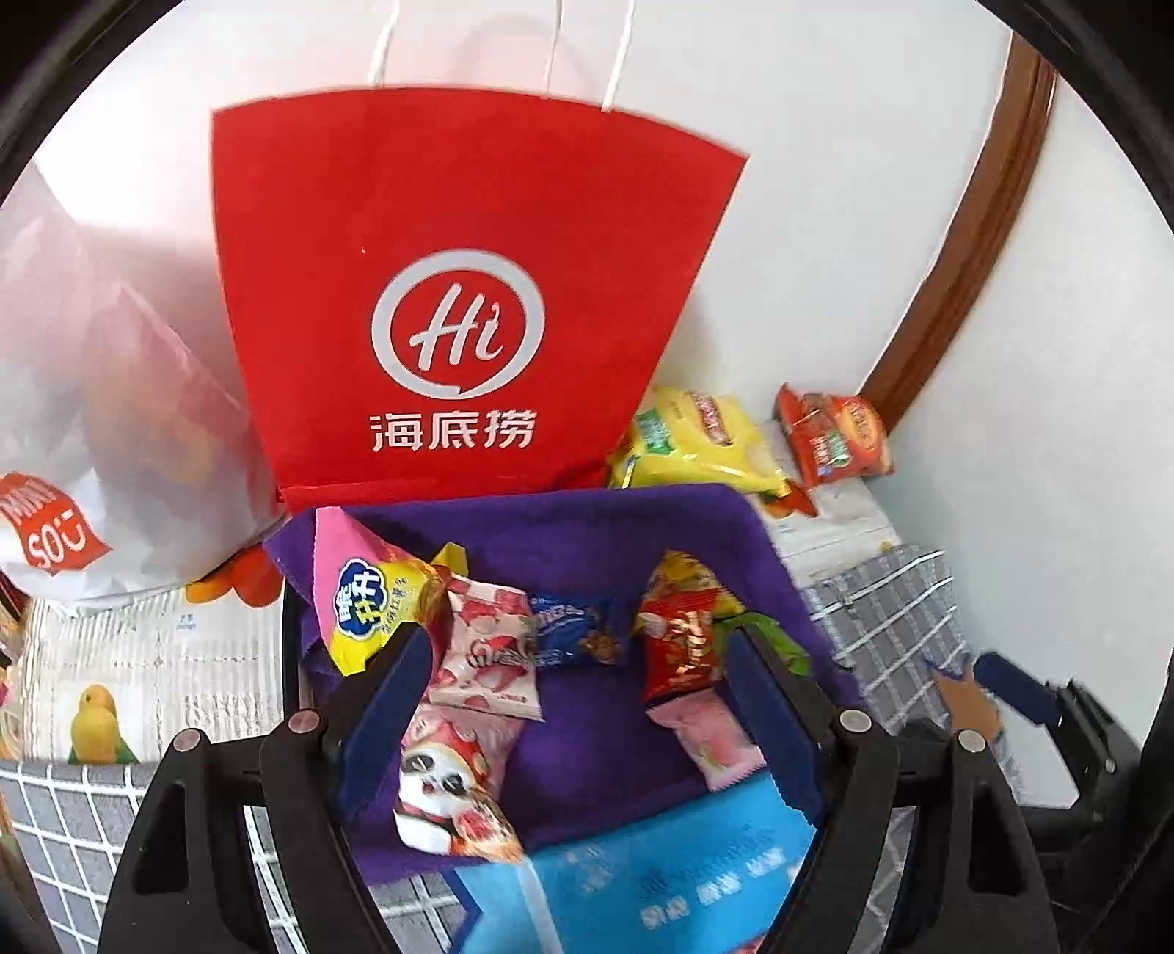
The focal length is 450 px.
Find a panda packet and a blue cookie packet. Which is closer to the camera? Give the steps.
Panda packet: at (454, 756), depth ≈ 16.7 cm
Blue cookie packet: at (572, 630), depth ≈ 26.1 cm
Compare the depths: 16.7 < 26.1
Closer: panda packet
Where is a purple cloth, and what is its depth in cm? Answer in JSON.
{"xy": [593, 770], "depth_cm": 22.2}
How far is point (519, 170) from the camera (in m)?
0.141
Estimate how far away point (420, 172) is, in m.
0.129
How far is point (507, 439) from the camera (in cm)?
26.1
